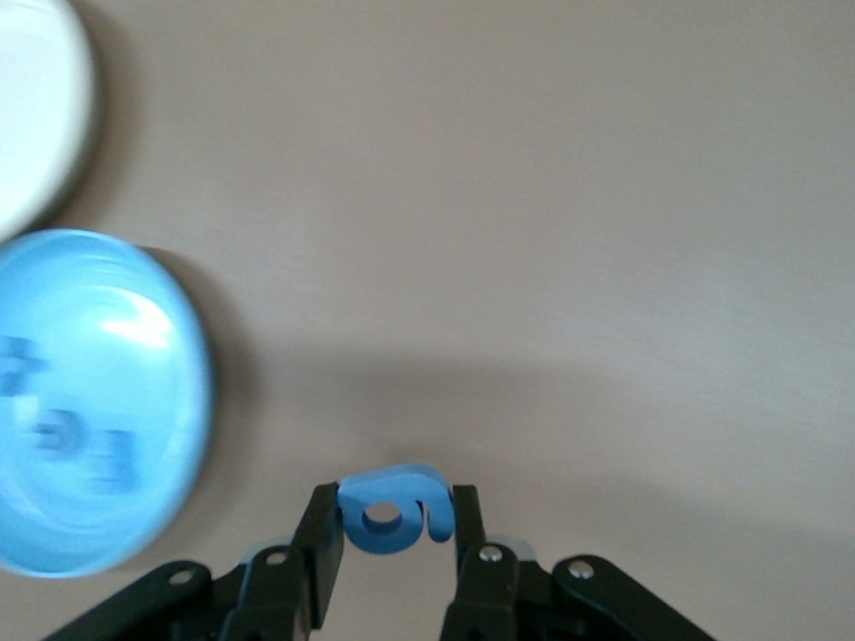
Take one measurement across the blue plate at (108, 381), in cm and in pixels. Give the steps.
True size: about 17.9 cm
Opposite edges: (106, 237), (106, 568)
Size in pixels = 568 - 237 = 331 px
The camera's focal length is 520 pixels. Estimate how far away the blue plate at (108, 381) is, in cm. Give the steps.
Depth = focal length * true size / size in pixels = 520 * 17.9 / 331 = 28.1 cm
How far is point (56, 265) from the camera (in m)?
0.306
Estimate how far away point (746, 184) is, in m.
0.233
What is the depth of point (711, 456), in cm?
22.8
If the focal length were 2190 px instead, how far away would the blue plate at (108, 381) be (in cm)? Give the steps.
Depth = focal length * true size / size in pixels = 2190 * 17.9 / 331 = 118.4 cm
